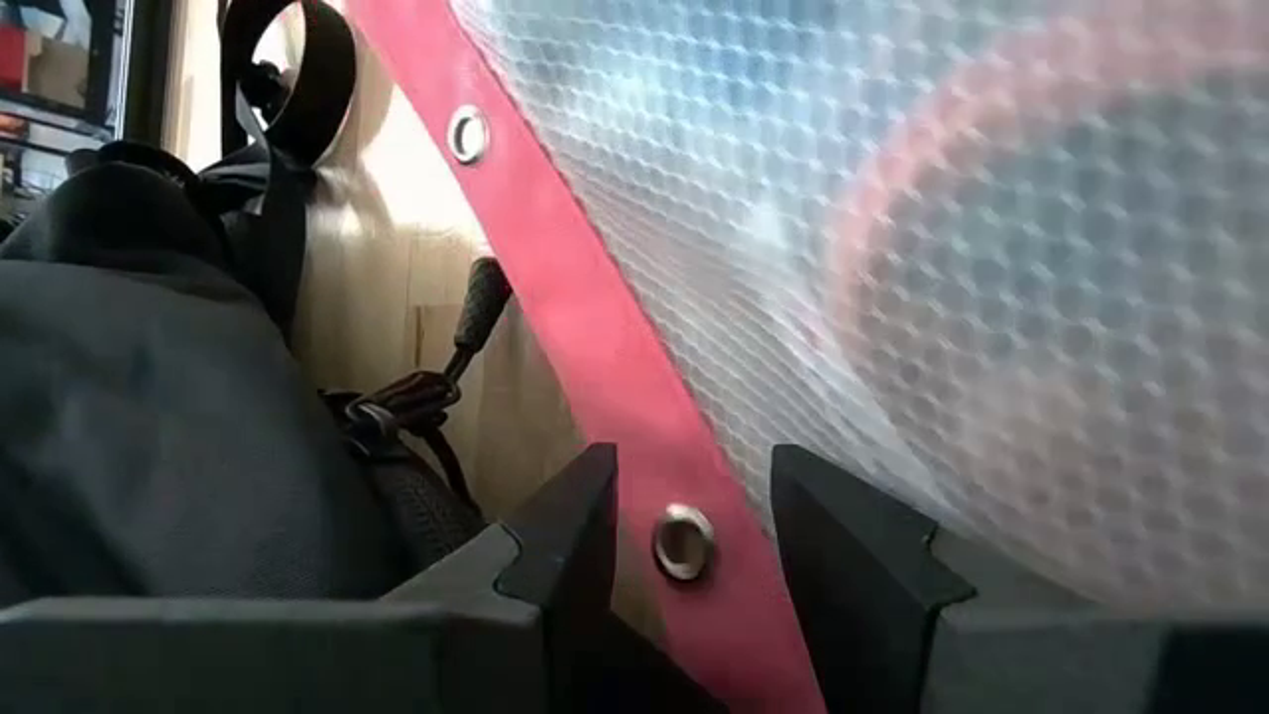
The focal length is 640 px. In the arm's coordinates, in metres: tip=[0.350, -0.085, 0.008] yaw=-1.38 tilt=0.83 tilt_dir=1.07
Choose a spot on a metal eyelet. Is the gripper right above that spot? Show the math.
Metal eyelet: at (685, 540)
Spot straight below the gripper: (715, 473)
Error right in the image ≈ -0.006 m
Error up in the image ≈ -0.012 m
Image right, in the arm's axes = (cos(yaw), sin(yaw)) = (cos(-1.38), sin(-1.38)) = (0.190, -0.982)
Image up, in the arm's axes = (-sin(yaw), cos(yaw)) = (0.982, 0.190)
Move = error right * image right + error up * image up = -0.006 * (0.190, -0.982) + (-0.012) * (0.982, 0.190) = (-0.013, 0.004) m
Target = tip + move = (0.350, -0.085) + (-0.013, 0.004) = (0.337, -0.081) m
Length of the move = sqrt((-0.013)^2 + 0.004^2) = 0.014 m
Lined up (within 0.02 m)? 0.014 < 0.02, so yes
